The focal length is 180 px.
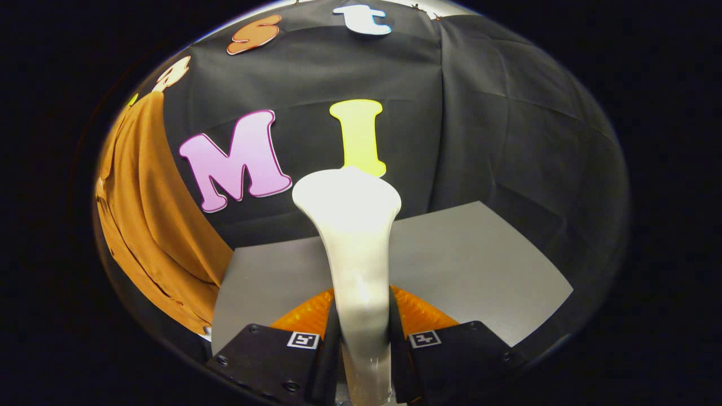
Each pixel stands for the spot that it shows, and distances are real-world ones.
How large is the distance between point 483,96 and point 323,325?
864 millimetres

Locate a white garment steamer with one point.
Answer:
(355,242)

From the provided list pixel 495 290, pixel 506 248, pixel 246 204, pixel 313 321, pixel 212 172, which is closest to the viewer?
pixel 313 321

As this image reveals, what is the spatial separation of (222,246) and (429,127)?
81.3 cm

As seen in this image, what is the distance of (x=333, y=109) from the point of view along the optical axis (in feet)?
1.68

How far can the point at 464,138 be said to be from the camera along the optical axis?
2.126 feet

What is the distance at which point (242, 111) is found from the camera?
40.4 centimetres

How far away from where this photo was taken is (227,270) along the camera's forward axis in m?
0.24

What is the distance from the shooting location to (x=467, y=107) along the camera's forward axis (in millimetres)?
557

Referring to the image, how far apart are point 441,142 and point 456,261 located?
2.223 feet

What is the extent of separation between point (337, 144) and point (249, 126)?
31.3cm

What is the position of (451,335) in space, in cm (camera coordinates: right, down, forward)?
(4.1, 6.8, 6.0)

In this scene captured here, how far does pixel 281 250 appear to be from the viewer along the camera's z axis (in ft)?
0.94

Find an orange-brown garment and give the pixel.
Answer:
[152,225]

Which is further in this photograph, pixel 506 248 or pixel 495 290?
pixel 506 248

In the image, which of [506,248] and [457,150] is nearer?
[506,248]

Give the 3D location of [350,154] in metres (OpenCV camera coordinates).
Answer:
(-0.050, -0.228, 0.623)

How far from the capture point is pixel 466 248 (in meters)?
0.25

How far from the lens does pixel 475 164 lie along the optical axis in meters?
0.67
